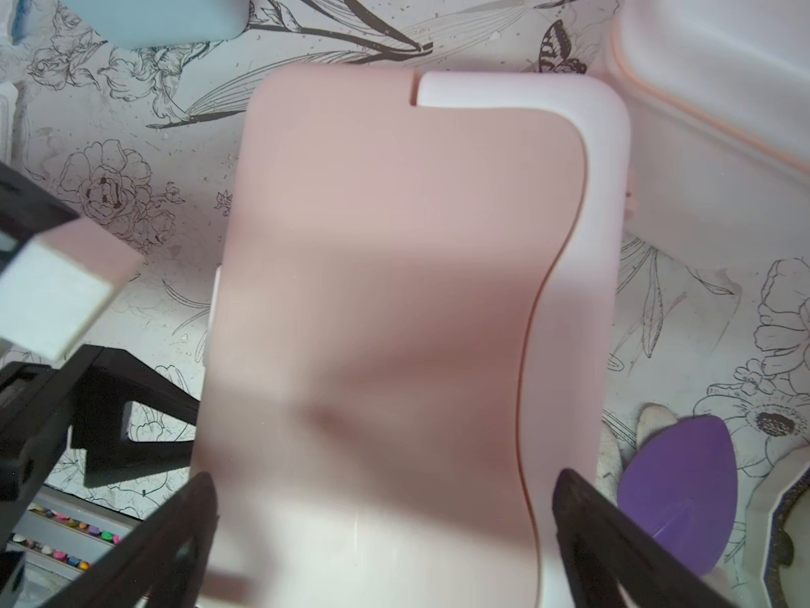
Q1. What is the distance between the camera and the white lid located at (757,62) (cm)? A rough figure will do. Number only.
A1. 12

Q2. Looking at the image, is the white lid located at (757,62) situated on the gripper's left or right?
A2. right

